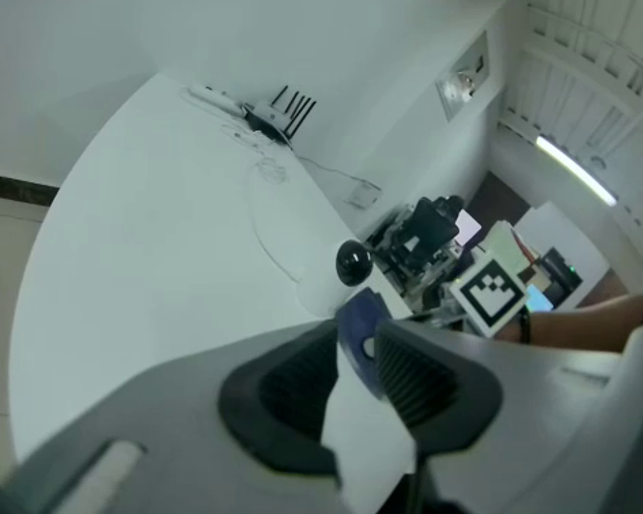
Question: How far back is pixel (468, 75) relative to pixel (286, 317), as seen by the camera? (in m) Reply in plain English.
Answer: Along the optical axis, pixel (468, 75) lies beyond pixel (286, 317) by 0.576 m.

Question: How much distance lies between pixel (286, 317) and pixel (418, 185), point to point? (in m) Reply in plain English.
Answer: Going straight from pixel (286, 317) to pixel (418, 185) covers 2.052 m.

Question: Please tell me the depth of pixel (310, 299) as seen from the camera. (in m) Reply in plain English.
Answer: Pixel (310, 299) is at a depth of 0.289 m.

